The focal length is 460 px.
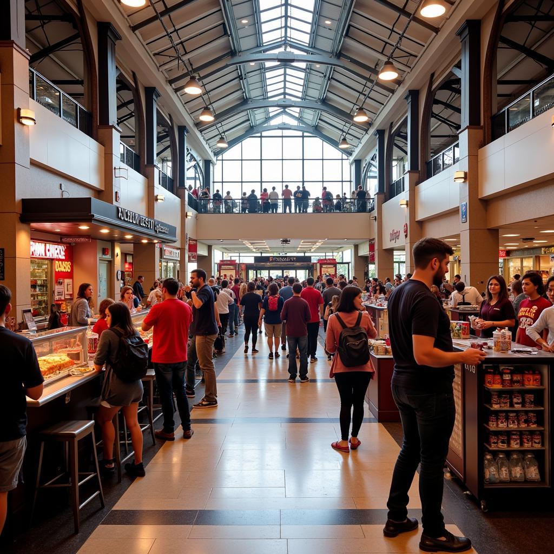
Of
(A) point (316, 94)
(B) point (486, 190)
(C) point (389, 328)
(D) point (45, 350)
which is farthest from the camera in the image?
(A) point (316, 94)

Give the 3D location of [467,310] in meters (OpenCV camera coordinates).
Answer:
(4.13, 0.72, 9.95)

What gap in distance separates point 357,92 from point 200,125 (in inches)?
304

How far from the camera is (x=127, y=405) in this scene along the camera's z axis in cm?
425

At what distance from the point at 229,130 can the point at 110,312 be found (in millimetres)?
24313

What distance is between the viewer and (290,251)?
34594mm

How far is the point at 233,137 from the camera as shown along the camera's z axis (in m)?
29.1

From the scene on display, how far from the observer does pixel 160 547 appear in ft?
10.2

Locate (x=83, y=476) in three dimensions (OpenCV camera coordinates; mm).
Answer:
(-1792, 1847, 4227)

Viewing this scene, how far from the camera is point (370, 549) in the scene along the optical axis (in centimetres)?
309

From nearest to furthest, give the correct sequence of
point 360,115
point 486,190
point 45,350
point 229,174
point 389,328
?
point 389,328 → point 45,350 → point 486,190 → point 360,115 → point 229,174

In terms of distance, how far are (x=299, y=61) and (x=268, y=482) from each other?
51.5ft

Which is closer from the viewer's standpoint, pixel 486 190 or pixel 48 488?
pixel 48 488

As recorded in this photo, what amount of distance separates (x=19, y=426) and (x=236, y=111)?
21728 millimetres

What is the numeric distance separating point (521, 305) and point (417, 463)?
3.24 metres

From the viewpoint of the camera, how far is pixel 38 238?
10047 millimetres

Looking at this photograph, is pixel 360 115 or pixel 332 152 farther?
pixel 332 152

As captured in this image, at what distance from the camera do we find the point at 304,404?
22.0ft

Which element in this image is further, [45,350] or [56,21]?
[56,21]

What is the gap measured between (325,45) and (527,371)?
1704cm

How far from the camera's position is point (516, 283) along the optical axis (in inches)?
287

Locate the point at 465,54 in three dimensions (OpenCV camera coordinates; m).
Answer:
(4.68, -5.51, 11.36)

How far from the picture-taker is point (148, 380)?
18.0ft
